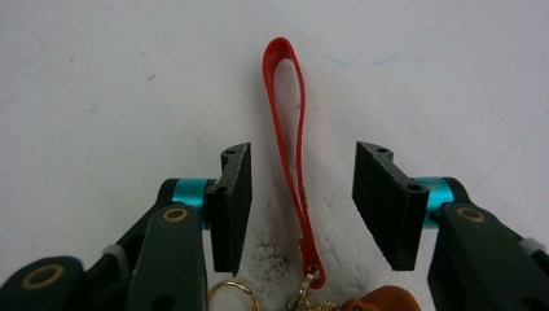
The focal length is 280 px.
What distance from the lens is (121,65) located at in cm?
14.5

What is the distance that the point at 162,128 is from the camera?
13.8 cm

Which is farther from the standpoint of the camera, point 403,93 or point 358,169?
point 403,93

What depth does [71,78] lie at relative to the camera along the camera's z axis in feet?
0.469

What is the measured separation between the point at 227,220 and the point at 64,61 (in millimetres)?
139

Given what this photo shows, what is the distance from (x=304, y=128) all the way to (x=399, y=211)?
0.074 meters

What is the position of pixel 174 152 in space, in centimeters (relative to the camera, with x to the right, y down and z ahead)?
(-4.8, -0.1, 13.5)

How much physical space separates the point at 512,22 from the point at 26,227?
0.266 metres

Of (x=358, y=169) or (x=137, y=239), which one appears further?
(x=358, y=169)

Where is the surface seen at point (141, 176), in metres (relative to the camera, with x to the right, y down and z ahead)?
(-0.062, 0.010, 0.132)

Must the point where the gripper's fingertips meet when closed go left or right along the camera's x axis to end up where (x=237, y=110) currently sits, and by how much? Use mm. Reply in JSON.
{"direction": "left", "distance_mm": 27}

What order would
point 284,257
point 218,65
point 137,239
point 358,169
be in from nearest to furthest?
1. point 137,239
2. point 358,169
3. point 284,257
4. point 218,65

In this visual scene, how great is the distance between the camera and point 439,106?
142 millimetres

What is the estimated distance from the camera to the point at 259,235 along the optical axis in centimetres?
12.7

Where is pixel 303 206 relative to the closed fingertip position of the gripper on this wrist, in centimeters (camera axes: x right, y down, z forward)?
(0.4, 1.7, 1.5)

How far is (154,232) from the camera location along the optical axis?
6.1 cm

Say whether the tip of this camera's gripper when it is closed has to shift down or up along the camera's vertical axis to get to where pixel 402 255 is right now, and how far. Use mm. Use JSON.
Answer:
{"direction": "down", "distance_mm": 20}

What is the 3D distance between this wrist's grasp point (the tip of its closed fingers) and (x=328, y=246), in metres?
0.040

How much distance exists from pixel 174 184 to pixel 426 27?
0.504 ft

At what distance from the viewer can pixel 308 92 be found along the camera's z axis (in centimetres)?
14.3

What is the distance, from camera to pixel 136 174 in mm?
133

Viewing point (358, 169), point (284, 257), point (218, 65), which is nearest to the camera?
point (358, 169)

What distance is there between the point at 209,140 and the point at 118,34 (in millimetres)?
78

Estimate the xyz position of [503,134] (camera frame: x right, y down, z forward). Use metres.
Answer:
(0.114, -0.010, 0.139)

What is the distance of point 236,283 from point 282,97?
89 mm

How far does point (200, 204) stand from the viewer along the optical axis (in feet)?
0.246
